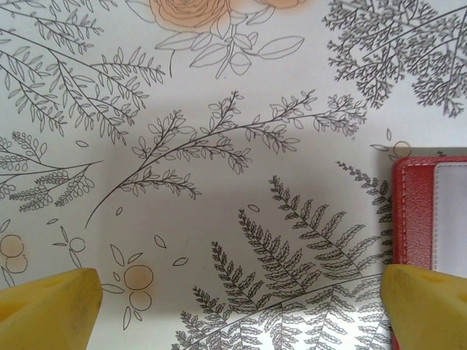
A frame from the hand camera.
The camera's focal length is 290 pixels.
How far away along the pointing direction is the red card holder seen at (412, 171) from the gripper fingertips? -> 3.3 cm
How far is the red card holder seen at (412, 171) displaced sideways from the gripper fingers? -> 6.8 cm to the right
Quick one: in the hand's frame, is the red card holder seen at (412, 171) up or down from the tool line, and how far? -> 2.4 cm up
